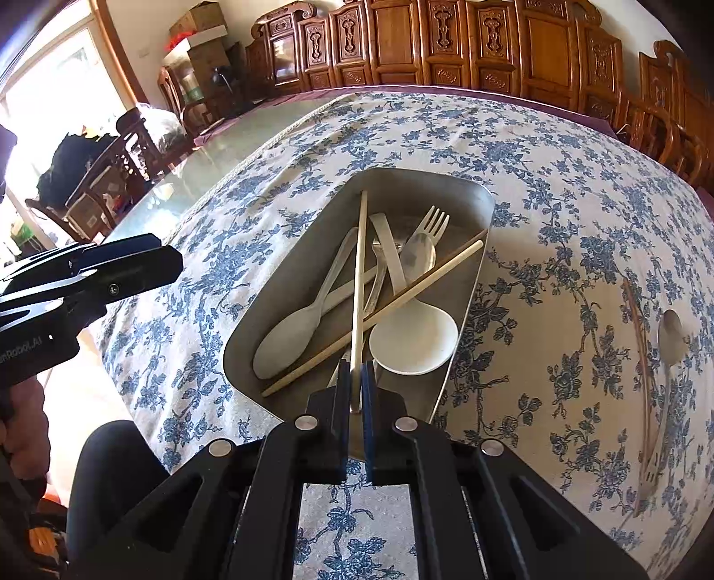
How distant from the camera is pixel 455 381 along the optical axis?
0.163 metres

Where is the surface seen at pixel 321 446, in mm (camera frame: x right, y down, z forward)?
(-11, 46, 72)

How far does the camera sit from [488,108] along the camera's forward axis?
424 millimetres

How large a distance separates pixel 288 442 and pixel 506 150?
420 millimetres

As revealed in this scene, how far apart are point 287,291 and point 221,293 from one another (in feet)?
0.343

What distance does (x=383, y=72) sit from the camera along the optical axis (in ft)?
3.395

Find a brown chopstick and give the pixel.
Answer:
(639, 340)

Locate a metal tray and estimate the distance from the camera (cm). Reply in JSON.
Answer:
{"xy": [285, 277], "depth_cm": 18.5}

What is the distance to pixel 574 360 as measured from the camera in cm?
14.8

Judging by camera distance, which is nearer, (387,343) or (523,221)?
(387,343)

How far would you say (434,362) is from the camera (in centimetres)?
14.4

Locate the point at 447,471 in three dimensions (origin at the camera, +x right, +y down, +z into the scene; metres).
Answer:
(0.023, 0.046, 0.057)

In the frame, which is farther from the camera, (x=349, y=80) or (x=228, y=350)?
(x=349, y=80)

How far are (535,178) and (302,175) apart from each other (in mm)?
310

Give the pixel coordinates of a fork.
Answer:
[648, 474]

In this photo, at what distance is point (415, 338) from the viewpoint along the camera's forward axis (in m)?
0.166

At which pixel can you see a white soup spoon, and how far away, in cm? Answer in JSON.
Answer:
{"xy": [415, 344], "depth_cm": 16.2}

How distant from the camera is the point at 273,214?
1.011ft

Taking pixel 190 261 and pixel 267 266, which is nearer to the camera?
pixel 267 266

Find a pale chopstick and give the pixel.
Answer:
(359, 277)

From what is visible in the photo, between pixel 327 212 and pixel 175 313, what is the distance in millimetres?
199

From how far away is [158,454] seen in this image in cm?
16.1
